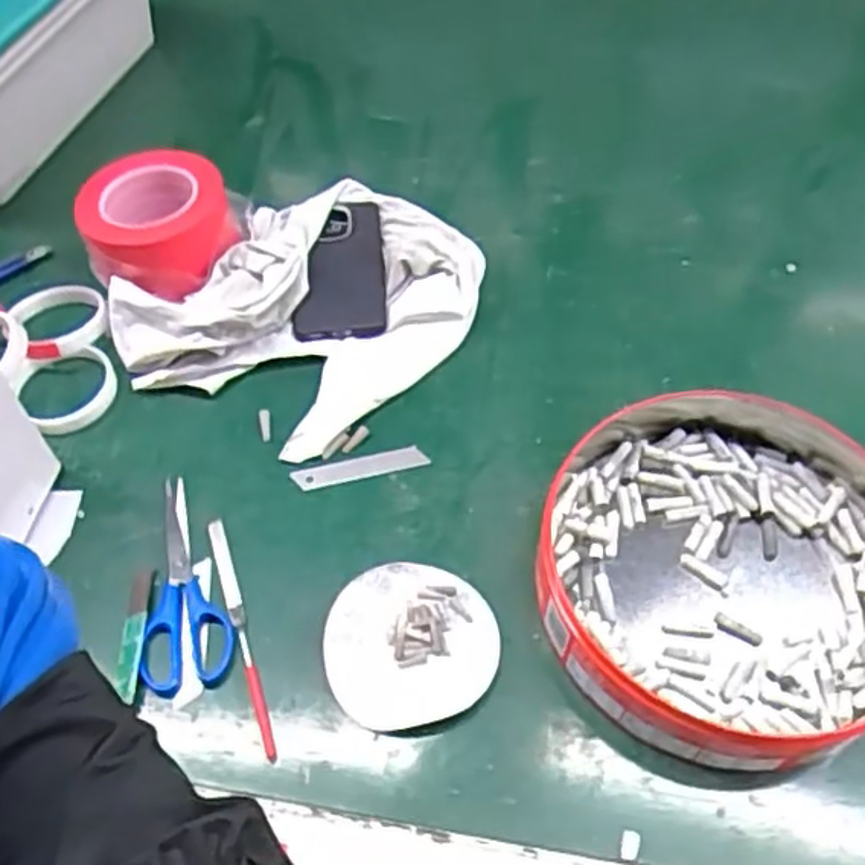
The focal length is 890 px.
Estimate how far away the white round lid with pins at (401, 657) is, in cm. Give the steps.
Opposite edges: (322, 647), (501, 647)
Real size across the view ≈ 12.1 cm
Apparent size = 501 - 322 = 179 px
Depth = focal length × real size / apparent size = 890 × 12.1 / 179 = 60.2 cm
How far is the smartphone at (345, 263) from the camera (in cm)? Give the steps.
Opposite edges: (338, 204), (338, 339)
Real size across the view ≈ 11.9 cm
Apparent size = 339 - 204 = 135 px
Depth = focal length × real size / apparent size = 890 × 11.9 / 135 = 78.5 cm
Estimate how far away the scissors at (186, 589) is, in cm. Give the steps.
Opposite edges: (174, 483), (145, 689)
Real size across the view ≈ 14.8 cm
Apparent size = √((174 - 145)² + (689 - 483)²) = 208 px
Depth = focal length × real size / apparent size = 890 × 14.8 / 208 = 63.3 cm
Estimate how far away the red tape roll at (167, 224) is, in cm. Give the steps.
Opposite edges: (75, 224), (240, 225)
Real size across the view ≈ 14.1 cm
Apparent size = √((240 - 75)² + (225 - 224)²) = 165 px
Depth = focal length × real size / apparent size = 890 × 14.1 / 165 = 76.1 cm
